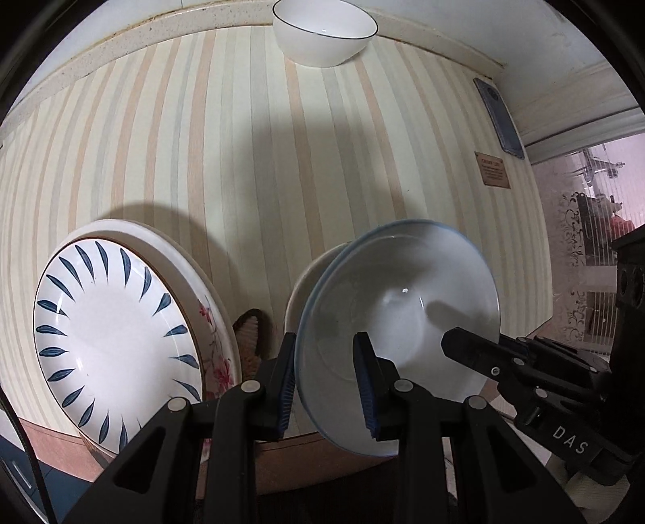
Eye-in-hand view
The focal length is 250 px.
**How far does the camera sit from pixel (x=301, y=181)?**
19.7 centimeters.

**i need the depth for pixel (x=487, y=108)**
26.8 centimeters.

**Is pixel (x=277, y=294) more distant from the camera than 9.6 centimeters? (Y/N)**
Y.

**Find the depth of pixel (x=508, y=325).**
26.5 centimeters.

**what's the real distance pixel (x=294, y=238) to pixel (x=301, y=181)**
4.9 centimeters.

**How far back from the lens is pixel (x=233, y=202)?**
18.3 centimeters.

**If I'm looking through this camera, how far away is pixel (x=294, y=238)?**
19.5 centimeters.

